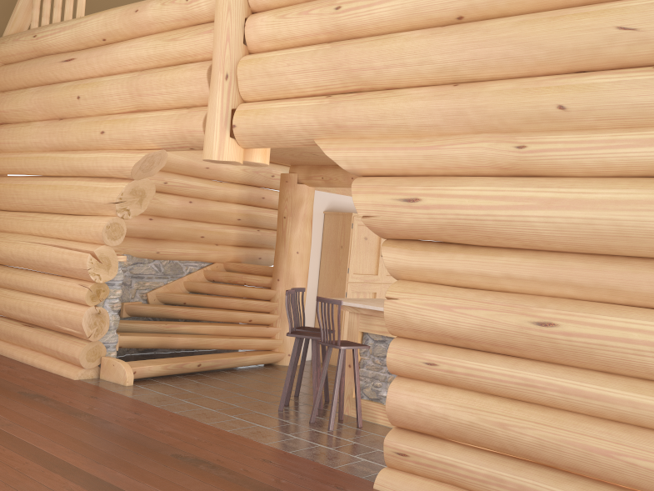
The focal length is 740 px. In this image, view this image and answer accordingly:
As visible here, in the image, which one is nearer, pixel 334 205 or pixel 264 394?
pixel 264 394

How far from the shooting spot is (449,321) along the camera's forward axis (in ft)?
17.9

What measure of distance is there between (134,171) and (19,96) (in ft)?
9.70

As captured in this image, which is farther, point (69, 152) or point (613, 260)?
point (69, 152)

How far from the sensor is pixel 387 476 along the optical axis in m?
5.73

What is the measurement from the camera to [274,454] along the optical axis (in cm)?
640

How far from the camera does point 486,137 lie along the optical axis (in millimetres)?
5475

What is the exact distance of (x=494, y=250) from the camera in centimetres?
548

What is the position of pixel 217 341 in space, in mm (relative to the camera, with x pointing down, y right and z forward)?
(1347, -1546, 10346)

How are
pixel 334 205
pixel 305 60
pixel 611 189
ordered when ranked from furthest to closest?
pixel 334 205, pixel 305 60, pixel 611 189

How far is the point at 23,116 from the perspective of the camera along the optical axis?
10130mm

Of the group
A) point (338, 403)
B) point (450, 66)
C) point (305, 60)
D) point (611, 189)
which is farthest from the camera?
point (338, 403)

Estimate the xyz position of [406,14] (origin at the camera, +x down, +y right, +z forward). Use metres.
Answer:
(-1.88, 0.64, 6.06)

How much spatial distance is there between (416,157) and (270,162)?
23.3ft

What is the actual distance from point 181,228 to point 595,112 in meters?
7.47

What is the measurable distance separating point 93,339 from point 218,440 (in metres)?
2.83

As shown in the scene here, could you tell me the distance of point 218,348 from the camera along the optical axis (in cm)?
1044

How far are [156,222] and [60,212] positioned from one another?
1601 mm

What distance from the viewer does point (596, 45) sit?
16.2 feet

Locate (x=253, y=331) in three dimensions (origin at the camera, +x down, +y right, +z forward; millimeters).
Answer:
(1276, -1091, 10958)

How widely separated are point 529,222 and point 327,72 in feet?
7.80

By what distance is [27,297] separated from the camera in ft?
31.9

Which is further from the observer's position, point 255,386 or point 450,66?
point 255,386
